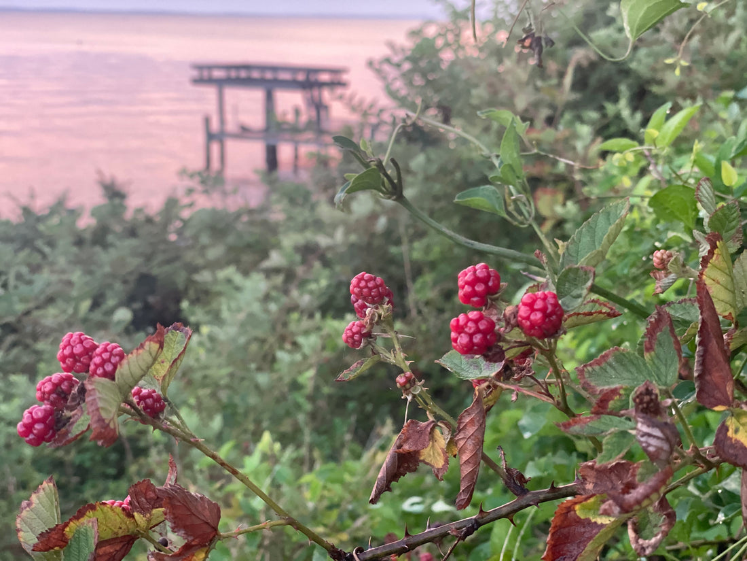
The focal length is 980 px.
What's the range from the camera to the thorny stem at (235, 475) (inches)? 12.2
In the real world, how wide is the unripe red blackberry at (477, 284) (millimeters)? 11
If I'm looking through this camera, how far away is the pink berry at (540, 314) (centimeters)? 26.3
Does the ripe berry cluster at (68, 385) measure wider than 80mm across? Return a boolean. false
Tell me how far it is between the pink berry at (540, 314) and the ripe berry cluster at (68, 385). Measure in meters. 0.144
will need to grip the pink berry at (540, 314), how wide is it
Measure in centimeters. 1.3
